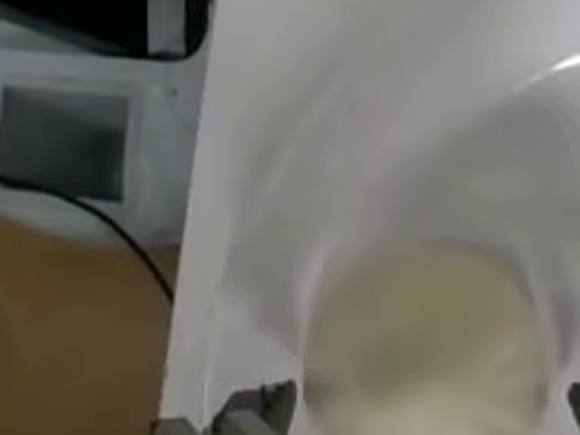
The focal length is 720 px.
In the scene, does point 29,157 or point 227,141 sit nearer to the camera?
point 227,141

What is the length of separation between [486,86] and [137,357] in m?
0.968

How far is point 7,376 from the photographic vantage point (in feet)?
3.911

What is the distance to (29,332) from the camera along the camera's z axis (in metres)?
1.186

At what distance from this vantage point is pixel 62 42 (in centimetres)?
90.0

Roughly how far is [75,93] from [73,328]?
1.357ft

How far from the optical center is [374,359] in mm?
258

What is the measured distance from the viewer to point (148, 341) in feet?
3.687

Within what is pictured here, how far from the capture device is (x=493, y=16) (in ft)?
0.764

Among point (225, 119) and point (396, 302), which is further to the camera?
point (225, 119)

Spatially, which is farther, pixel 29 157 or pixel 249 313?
pixel 29 157

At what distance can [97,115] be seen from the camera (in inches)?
36.16

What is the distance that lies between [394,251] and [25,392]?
1.063 m

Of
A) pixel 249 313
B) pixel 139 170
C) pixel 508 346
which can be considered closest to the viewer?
pixel 508 346

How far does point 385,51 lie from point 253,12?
0.220 ft

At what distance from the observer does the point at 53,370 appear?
45.97 inches

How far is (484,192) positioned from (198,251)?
110mm

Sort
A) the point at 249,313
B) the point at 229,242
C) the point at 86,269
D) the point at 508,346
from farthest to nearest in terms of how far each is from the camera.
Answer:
the point at 86,269, the point at 229,242, the point at 249,313, the point at 508,346

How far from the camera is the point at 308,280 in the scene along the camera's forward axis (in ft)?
0.828

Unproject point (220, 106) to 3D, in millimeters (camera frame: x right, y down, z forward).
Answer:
(-25, -42, 284)

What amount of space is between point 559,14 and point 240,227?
0.137 m

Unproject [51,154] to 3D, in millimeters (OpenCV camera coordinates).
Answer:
(-286, -76, 936)

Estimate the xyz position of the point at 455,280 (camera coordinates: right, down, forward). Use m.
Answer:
(0.057, 0.021, 0.239)
